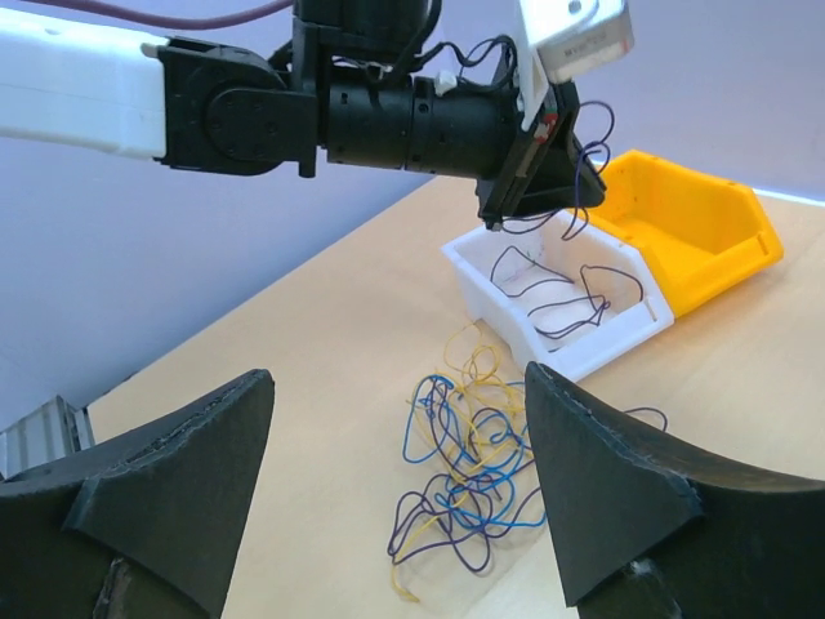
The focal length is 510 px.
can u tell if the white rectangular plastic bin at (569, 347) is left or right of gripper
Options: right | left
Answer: right
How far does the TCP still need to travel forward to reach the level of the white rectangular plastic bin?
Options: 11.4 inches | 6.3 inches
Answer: 6.3 inches
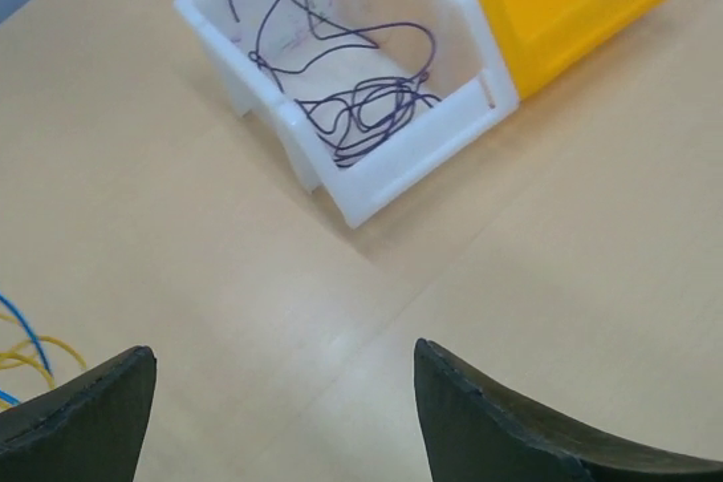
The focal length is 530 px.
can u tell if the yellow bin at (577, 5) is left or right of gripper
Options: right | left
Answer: right
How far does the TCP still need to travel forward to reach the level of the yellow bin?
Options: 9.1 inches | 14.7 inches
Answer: 9.1 inches
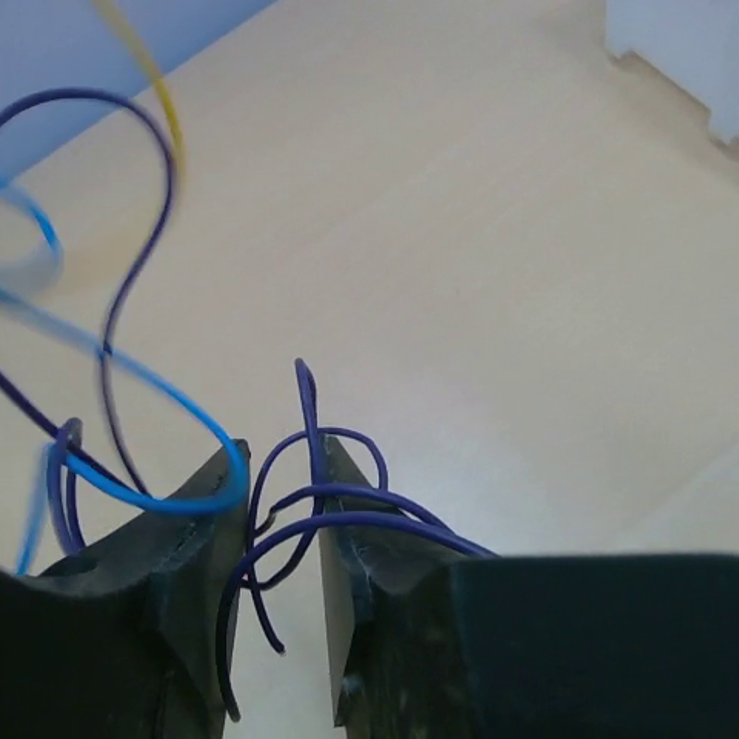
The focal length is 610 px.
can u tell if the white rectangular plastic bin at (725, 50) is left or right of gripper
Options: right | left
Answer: right
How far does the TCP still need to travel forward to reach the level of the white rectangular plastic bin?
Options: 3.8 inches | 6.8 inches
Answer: 6.8 inches
